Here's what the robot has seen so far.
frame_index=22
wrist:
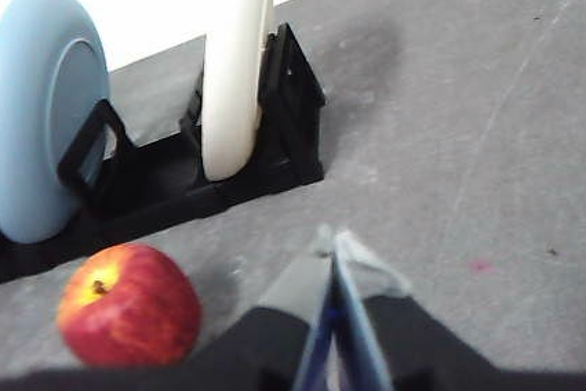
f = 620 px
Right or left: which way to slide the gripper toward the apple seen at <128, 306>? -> Left.
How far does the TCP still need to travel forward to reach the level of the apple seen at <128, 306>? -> 0.152 m.
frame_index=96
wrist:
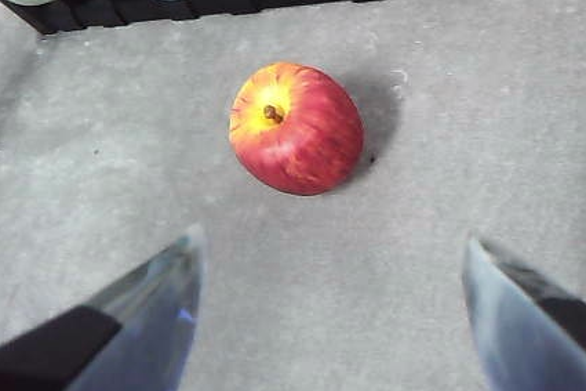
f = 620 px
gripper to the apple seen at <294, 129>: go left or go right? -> Left.
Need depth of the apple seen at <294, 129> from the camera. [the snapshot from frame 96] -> 0.317 m.
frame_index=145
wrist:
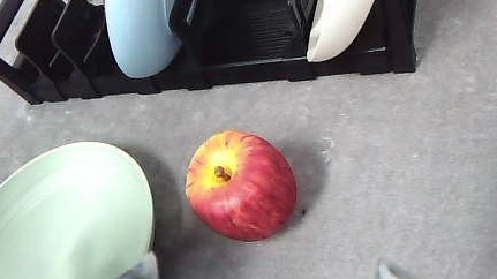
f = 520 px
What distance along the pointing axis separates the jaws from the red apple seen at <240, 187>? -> 0.179 m.
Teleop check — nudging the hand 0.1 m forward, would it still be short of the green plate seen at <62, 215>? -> Yep.
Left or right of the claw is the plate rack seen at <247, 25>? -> Left.
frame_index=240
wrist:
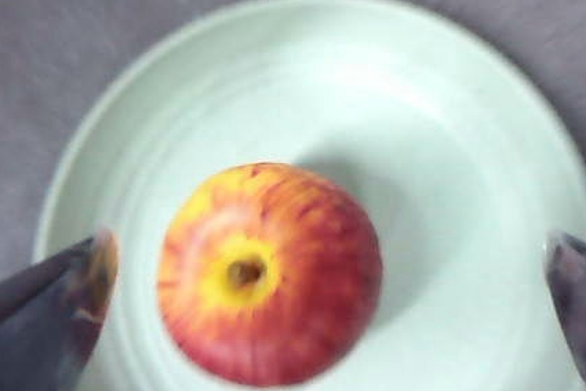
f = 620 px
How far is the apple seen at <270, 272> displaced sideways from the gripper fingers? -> Left 0.017 m.
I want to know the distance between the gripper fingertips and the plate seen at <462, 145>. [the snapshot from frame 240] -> 0.118 m.
